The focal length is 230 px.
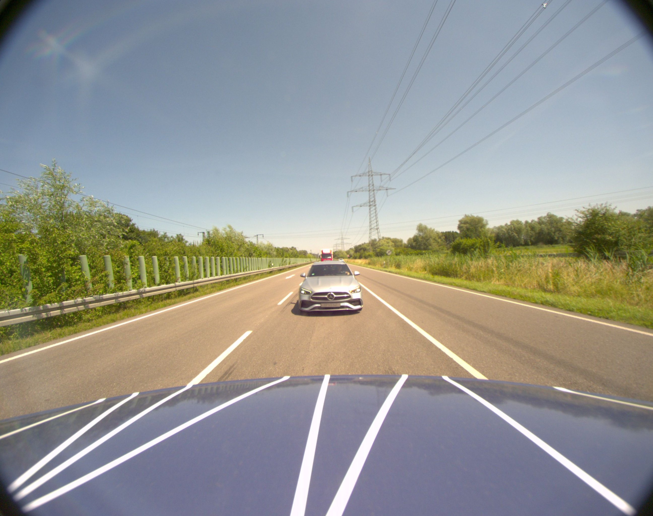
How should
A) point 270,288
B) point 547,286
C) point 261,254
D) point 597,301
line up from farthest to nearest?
point 261,254 → point 270,288 → point 547,286 → point 597,301

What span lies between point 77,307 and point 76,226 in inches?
209

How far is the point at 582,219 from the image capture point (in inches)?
586

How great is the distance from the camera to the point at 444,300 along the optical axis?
8.33m

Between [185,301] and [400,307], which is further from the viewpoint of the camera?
[185,301]

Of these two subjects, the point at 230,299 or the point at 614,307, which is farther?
the point at 230,299

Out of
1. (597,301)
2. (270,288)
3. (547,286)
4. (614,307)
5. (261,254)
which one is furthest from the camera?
(261,254)

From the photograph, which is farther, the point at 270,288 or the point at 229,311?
the point at 270,288

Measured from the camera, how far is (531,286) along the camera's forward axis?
30.4 feet

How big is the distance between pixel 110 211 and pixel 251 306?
8.88 m

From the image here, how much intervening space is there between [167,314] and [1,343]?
3.27 meters

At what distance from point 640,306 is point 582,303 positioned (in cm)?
122

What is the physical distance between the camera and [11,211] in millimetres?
8111

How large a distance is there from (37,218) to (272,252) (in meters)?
32.0

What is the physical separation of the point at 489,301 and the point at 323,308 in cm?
599

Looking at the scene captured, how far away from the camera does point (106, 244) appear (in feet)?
34.9

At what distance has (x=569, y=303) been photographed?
660cm

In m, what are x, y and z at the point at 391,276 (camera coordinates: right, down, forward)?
(5.30, 1.30, 19.10)

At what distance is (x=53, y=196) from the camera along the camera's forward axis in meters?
8.35

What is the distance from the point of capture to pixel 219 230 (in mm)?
26116

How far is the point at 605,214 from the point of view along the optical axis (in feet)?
44.8

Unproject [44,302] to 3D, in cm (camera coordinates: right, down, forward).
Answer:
(-711, 106, 575)

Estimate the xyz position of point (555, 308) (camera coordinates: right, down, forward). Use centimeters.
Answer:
(620, 131, 625)
